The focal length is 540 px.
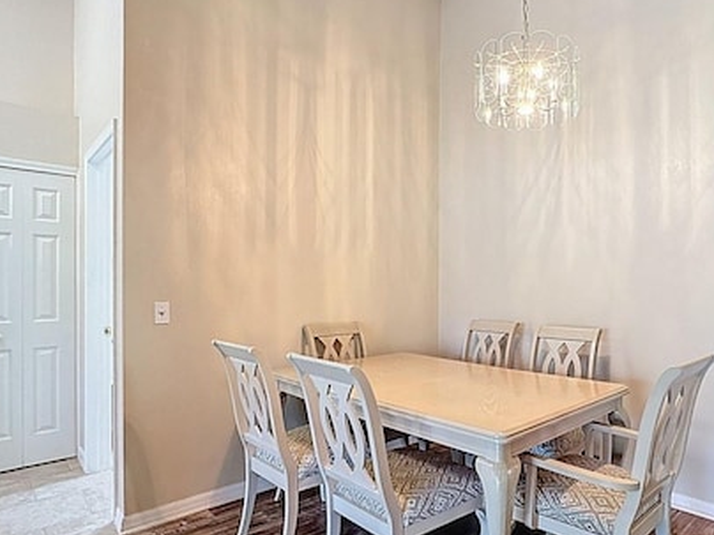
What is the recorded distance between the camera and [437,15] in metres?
4.21

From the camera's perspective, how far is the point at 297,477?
2.44m

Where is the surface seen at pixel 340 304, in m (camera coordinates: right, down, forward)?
(-0.09, 0.25, 3.60)

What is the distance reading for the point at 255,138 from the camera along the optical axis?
3.26 m

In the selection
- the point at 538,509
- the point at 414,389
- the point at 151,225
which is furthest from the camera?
the point at 151,225

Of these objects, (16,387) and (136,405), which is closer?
(136,405)

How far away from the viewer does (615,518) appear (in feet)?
5.56

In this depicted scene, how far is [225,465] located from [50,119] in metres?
2.65

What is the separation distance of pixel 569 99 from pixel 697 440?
1.93 meters

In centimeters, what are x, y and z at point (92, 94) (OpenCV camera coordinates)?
(-161, -107, 368)

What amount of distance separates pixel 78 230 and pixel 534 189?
3.18 meters

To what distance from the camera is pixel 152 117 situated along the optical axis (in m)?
2.95

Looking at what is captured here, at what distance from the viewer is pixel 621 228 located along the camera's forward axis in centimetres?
295

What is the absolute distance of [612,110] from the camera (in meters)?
3.01

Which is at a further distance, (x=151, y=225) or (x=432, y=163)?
(x=432, y=163)

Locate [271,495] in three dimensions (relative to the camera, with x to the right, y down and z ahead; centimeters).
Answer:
(-48, 134, 321)

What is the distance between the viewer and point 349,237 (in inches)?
143

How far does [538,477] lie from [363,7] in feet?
10.5

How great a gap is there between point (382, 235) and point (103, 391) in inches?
82.3

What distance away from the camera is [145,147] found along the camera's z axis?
2928 millimetres

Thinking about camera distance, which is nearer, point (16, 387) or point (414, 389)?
point (414, 389)

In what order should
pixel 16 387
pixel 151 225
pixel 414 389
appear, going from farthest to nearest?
pixel 16 387 → pixel 151 225 → pixel 414 389

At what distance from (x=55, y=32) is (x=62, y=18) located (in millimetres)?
133
